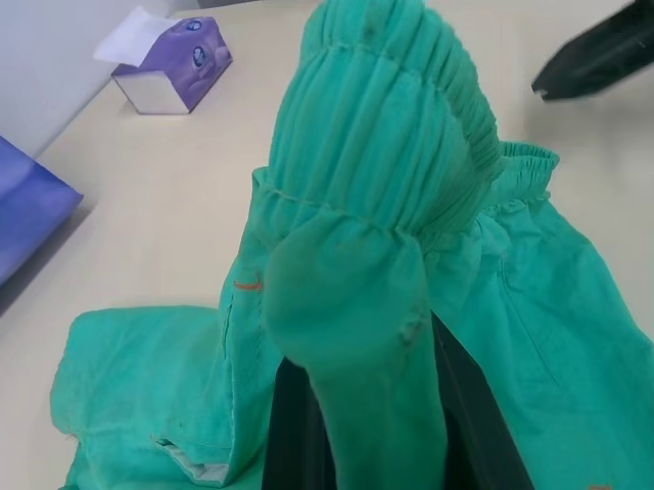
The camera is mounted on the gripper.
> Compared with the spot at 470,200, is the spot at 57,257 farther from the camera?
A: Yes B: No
A
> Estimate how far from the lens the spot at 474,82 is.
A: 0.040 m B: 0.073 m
B
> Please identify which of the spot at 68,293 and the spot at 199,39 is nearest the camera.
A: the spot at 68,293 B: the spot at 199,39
A
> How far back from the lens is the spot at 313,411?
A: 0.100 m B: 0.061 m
B
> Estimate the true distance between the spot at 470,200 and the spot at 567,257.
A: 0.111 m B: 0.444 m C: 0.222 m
A
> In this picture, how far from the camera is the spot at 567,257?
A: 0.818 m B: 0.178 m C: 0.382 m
B
